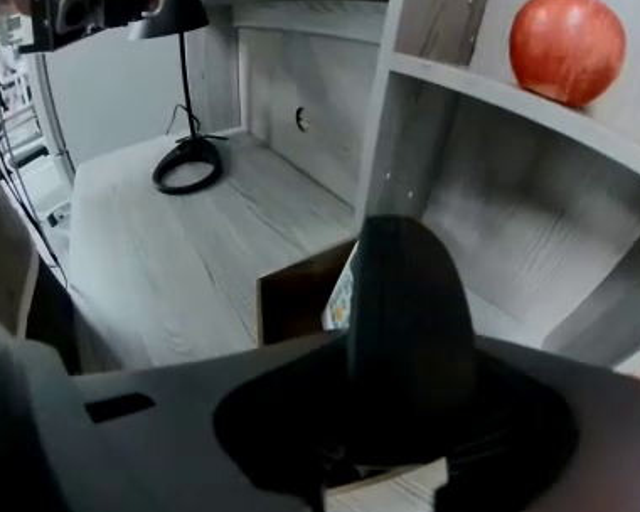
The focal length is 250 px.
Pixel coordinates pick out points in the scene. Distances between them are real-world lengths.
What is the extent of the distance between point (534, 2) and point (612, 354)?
0.864 feet

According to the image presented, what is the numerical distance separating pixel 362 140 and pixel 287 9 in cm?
28.3

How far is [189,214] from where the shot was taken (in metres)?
0.442

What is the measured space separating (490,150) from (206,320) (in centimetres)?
38.7

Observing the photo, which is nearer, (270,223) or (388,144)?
(388,144)

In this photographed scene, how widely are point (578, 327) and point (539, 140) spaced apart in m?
0.214

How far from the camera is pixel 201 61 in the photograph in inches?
20.52

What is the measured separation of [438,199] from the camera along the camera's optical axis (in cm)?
30.9

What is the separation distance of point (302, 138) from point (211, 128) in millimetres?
327

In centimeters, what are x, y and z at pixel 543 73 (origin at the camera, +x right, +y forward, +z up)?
(12.5, 8.4, 10.6)

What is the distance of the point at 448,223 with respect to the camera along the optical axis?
0.314 metres

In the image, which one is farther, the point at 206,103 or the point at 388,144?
the point at 206,103

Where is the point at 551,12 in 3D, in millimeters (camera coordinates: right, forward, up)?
(119, 59, 134)

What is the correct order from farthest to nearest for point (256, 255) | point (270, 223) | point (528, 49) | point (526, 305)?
point (270, 223) > point (256, 255) > point (526, 305) > point (528, 49)

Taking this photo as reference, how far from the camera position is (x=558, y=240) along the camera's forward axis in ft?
0.651

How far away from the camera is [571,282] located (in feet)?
0.669

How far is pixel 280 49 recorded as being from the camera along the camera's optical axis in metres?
0.422

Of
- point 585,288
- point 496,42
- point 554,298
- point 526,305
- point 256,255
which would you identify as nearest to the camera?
point 496,42

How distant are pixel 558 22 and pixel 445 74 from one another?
0.077 meters

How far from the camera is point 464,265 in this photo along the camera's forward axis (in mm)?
327

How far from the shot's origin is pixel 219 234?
0.412m

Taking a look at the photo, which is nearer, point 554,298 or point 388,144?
point 388,144

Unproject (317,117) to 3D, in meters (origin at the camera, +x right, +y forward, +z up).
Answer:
(-0.016, 0.430, 0.252)
